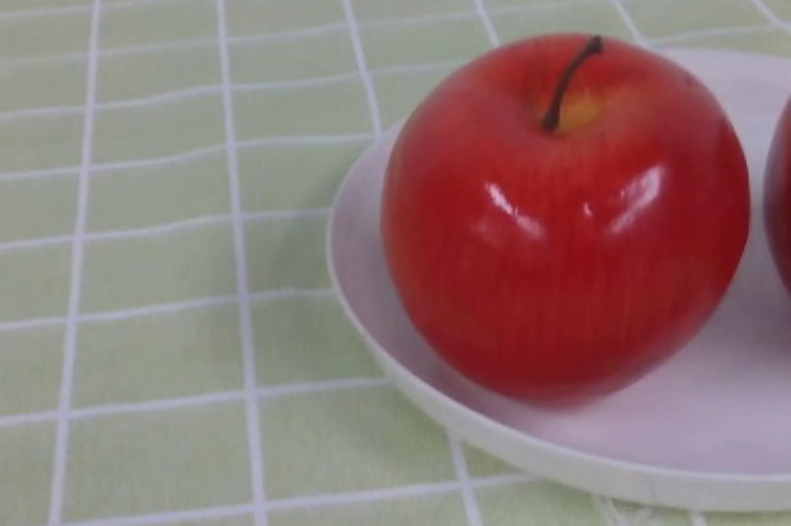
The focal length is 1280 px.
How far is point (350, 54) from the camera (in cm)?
45.8
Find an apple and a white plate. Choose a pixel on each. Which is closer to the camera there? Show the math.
Apple: pixel (565, 215), depth ≈ 26.2 cm
White plate: pixel (722, 448), depth ≈ 29.7 cm
Comparison: 26.2 < 29.7
Closer to the camera: apple
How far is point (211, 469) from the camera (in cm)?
30.9
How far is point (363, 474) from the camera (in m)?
0.303
